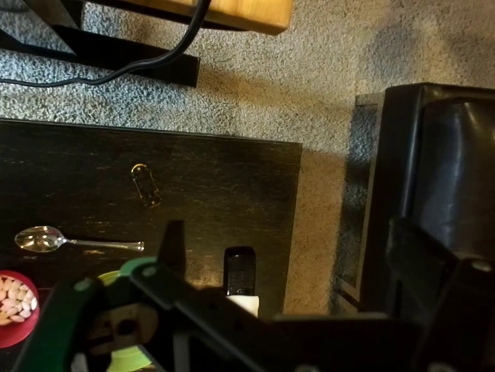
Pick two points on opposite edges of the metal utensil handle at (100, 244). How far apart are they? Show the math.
Physical size ≈ 11.5 cm
Edge pixels: (72, 244), (143, 246)
Size in pixels = √((143 − 72)² + (246 − 244)²) = 71 px
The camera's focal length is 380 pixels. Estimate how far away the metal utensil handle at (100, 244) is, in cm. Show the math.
Depth = focal length × physical size / size in pixels = 380 × 11.5 / 71 = 61.5 cm
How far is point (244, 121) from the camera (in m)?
1.07
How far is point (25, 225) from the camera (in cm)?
60.2
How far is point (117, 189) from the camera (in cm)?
62.1
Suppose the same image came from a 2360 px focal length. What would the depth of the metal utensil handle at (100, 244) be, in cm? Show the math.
Depth = focal length × physical size / size in pixels = 2360 × 11.5 / 71 = 382.3 cm
